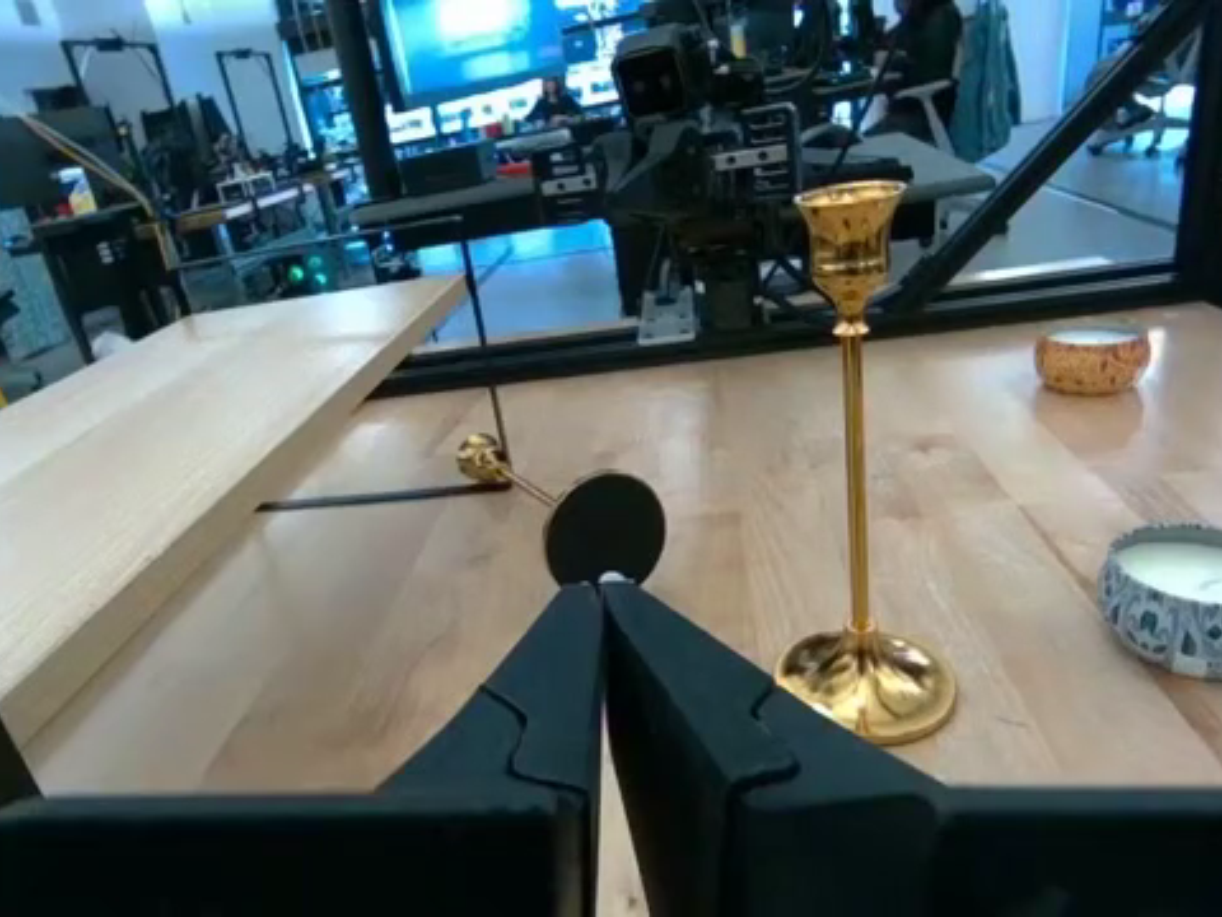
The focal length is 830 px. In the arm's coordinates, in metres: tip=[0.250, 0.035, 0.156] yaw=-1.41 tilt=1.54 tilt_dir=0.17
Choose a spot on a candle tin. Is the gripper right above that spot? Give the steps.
Candle tin: at (1215, 640)
Going straight down, the gripper lands: below the image
Offset right in the image: about 0.215 m
Offset up in the image: about 0.151 m
Image right, in the arm's axes = (cos(yaw), sin(yaw)) = (cos(-1.41), sin(-1.41)) = (0.160, -0.987)
Image up, in the arm's axes = (-sin(yaw), cos(yaw)) = (0.987, 0.160)
Move = offset right * image right + offset up * image up = 0.215 * (0.160, -0.987) + 0.151 * (0.987, 0.160) = (0.183, -0.188) m
New position = tip + move = (0.250, 0.035) + (0.183, -0.188) = (0.433, -0.153) m
Length of the move = sqrt(0.183^2 + (-0.188)^2) = 0.262 m
Lined up (within 0.02 m)? 0.262 >= 0.02, so no
